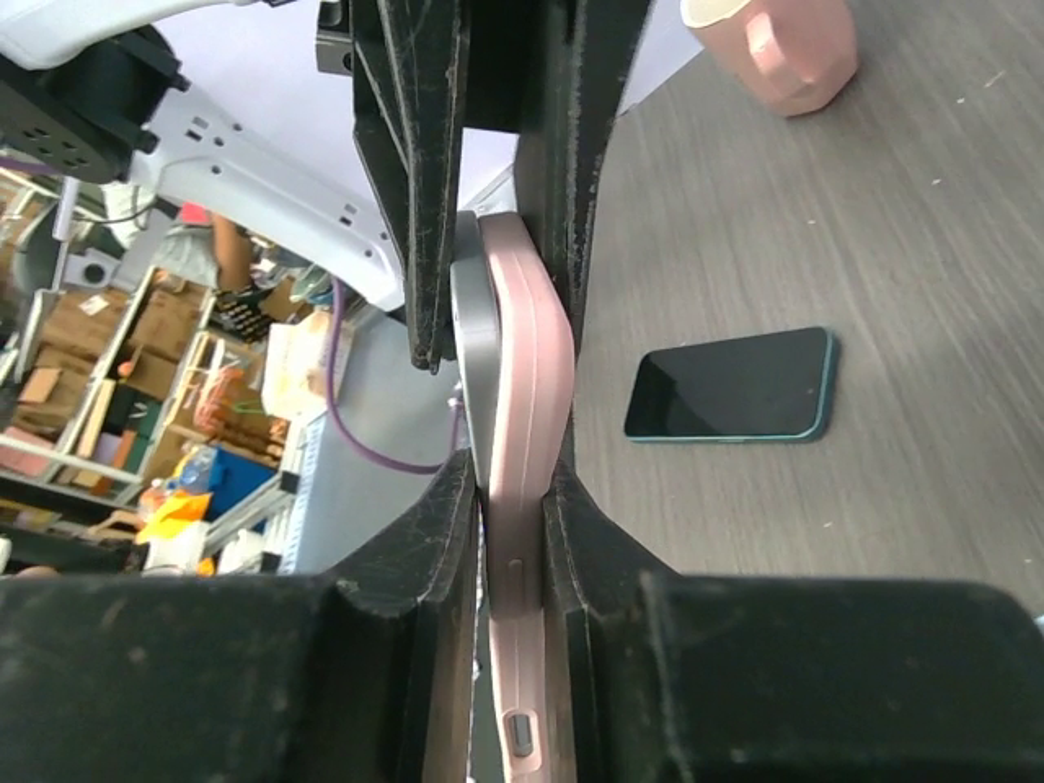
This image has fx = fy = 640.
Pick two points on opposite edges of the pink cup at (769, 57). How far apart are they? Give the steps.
Physical span ≈ 9.7 cm
Edges: (715, 57), (857, 57)
Span in the image = 857 - 715 = 142 px
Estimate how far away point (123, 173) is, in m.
0.384
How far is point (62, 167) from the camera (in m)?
0.377
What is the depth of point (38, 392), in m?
2.895
